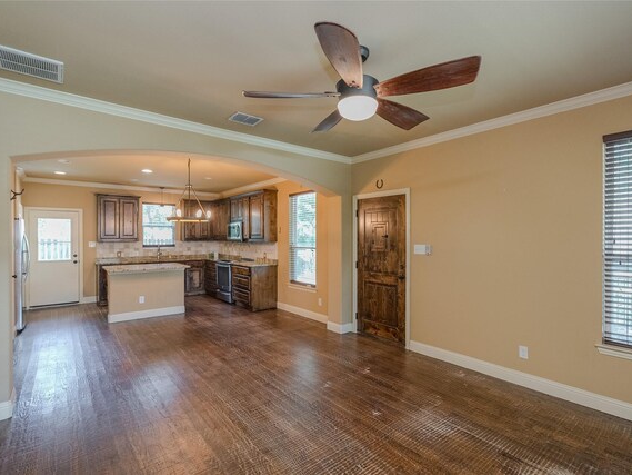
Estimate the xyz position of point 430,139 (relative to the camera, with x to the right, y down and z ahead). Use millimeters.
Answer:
(1463, -1247, 4014)

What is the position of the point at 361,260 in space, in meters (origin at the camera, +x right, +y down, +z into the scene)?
(0.72, 0.37, 5.01)

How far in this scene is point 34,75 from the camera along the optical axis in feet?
8.50

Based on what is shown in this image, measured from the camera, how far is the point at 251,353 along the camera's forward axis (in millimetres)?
4203

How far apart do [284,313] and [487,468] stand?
15.3 feet

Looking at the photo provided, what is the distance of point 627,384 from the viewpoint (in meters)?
2.60

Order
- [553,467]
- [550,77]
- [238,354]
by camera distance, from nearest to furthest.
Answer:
[553,467] < [550,77] < [238,354]

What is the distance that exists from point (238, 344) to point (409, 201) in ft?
10.2

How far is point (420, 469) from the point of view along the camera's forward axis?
208 cm

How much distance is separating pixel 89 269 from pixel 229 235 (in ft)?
10.4

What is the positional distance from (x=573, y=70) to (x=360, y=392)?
3.29m

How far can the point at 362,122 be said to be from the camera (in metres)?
3.53

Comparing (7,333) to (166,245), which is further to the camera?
(166,245)

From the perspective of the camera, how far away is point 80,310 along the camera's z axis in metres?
6.70

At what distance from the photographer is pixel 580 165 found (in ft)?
9.36

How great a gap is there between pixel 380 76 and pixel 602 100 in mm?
2022

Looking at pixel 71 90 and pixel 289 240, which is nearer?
pixel 71 90

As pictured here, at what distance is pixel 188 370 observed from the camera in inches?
145

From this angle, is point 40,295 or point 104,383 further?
point 40,295

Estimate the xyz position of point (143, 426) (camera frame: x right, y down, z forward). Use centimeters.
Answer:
(-139, 153, 264)

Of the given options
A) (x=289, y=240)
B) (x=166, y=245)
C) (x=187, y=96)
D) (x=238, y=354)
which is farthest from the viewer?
(x=166, y=245)

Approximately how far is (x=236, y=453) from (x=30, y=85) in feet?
11.1

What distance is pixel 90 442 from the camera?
2.44 m
